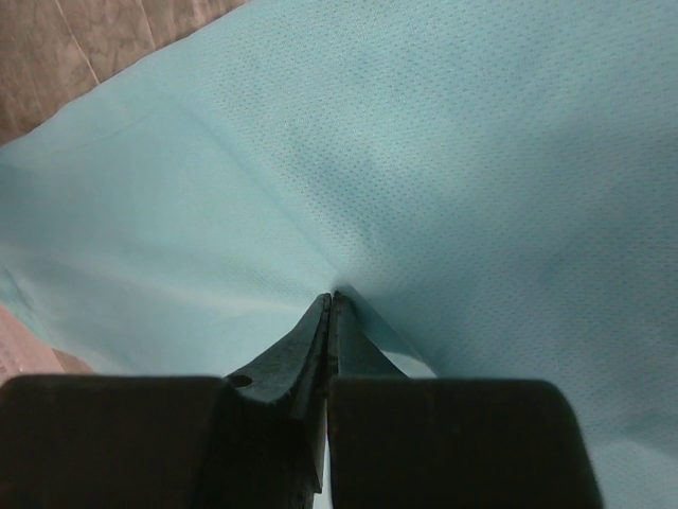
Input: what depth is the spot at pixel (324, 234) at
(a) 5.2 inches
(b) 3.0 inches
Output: a
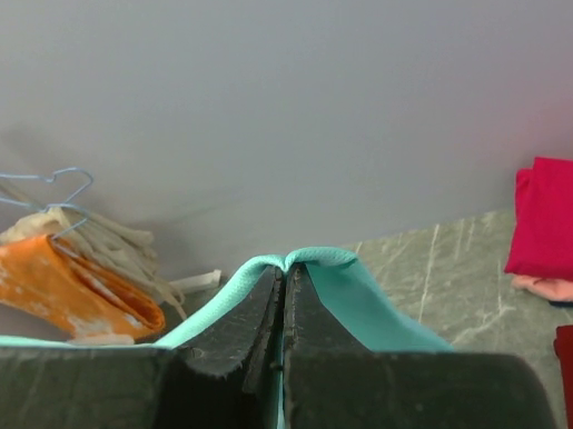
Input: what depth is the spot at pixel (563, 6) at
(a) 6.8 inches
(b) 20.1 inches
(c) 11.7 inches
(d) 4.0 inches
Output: b
